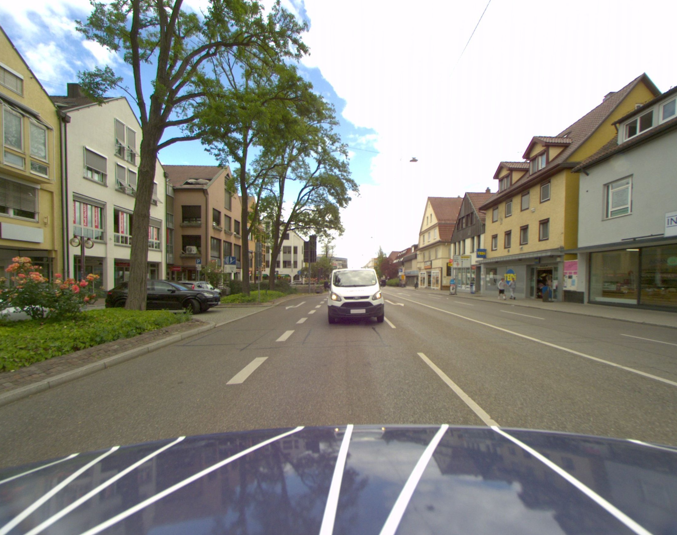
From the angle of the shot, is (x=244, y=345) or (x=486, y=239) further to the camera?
(x=486, y=239)

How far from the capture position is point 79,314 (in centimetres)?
642

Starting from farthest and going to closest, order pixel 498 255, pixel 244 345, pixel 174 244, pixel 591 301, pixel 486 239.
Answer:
pixel 174 244, pixel 486 239, pixel 498 255, pixel 591 301, pixel 244 345

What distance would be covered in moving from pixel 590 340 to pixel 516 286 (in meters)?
14.9

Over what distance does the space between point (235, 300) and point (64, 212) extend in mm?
11833

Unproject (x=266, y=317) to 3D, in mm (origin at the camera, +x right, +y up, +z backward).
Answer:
(-3340, -2367, -13216)

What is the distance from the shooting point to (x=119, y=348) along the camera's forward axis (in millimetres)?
6358

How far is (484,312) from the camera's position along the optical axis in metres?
13.4

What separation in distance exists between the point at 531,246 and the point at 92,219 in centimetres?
3183

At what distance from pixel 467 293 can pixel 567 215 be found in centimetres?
1535

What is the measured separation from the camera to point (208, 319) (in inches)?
500

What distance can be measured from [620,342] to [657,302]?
9513 mm

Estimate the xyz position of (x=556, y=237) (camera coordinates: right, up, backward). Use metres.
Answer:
(14.55, 1.94, -18.19)

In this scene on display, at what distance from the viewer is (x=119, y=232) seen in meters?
25.1

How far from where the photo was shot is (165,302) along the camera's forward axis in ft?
44.6

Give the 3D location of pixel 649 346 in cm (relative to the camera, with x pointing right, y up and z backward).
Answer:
(766, -194, -644)

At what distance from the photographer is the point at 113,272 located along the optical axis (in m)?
22.0

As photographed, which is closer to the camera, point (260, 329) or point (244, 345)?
point (244, 345)

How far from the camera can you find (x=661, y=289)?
15110mm

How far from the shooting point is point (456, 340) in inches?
286

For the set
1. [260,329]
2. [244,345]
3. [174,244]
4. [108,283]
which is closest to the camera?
[244,345]

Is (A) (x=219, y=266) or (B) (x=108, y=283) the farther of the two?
(A) (x=219, y=266)

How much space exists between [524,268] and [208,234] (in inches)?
1218
